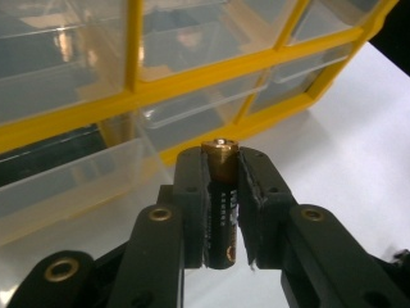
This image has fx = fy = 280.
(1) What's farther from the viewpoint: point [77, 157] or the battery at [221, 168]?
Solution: Point [77, 157].
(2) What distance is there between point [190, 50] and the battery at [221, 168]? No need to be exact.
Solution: 4 in.
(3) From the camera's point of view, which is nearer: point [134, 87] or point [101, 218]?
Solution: Point [134, 87].
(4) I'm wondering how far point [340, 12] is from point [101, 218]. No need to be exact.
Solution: 11 in.
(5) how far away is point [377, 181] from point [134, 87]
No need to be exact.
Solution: 13 in.
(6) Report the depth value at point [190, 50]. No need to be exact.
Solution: 7 in.
